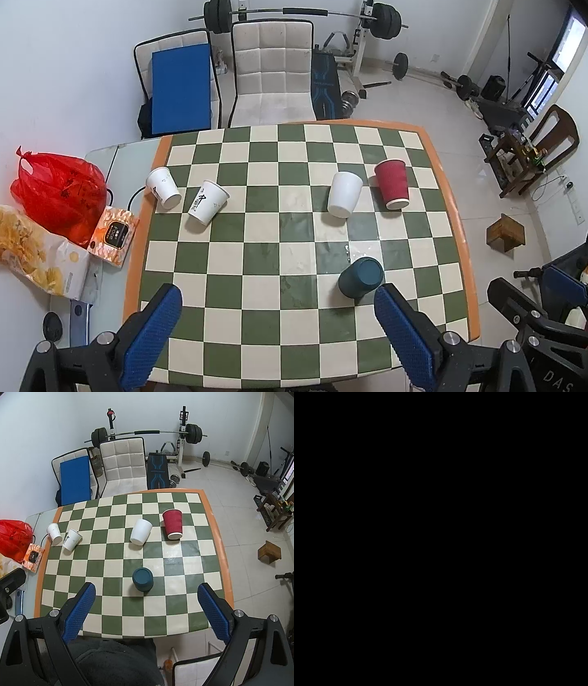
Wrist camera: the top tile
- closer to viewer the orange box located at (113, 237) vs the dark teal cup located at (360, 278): The dark teal cup
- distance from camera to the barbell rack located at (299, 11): 141.5cm
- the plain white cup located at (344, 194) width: 6.9cm
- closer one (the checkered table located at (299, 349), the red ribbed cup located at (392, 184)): The checkered table
